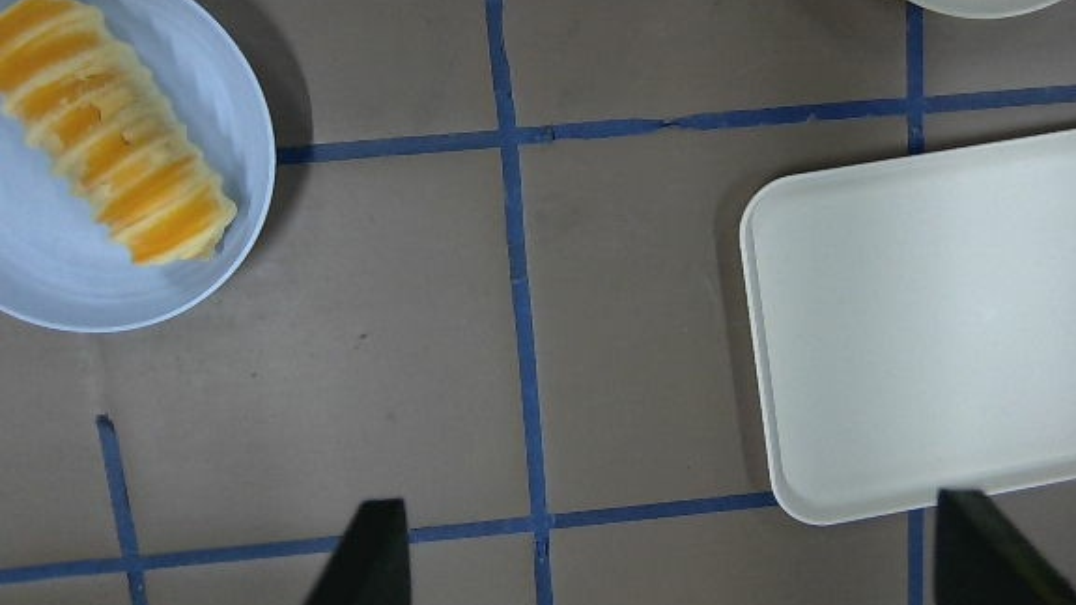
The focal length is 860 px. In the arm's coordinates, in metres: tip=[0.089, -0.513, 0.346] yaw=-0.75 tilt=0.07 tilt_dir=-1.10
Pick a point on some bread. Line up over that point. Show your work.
Bread: at (81, 92)
Where the gripper would land: (587, 230)
Gap right in the image ≈ -0.254 m
Gap up in the image ≈ 0.083 m
Image right, in the arm's axes = (cos(yaw), sin(yaw)) = (cos(-0.75), sin(-0.75)) = (0.732, -0.682)
Image up, in the arm's axes = (-sin(yaw), cos(yaw)) = (0.682, 0.732)
Move = gap right × image right + gap up × image up = -0.254 × (0.732, -0.682) + 0.083 × (0.682, 0.732) = (-0.129, 0.234) m
Target = tip + move = (0.089, -0.513) + (-0.129, 0.234) = (-0.040, -0.279) m
Distance to move = √((-0.129)² + 0.234²) = 0.267 m
Already lined up (within 0.02 m)? 0.267 ≥ 0.02, so no
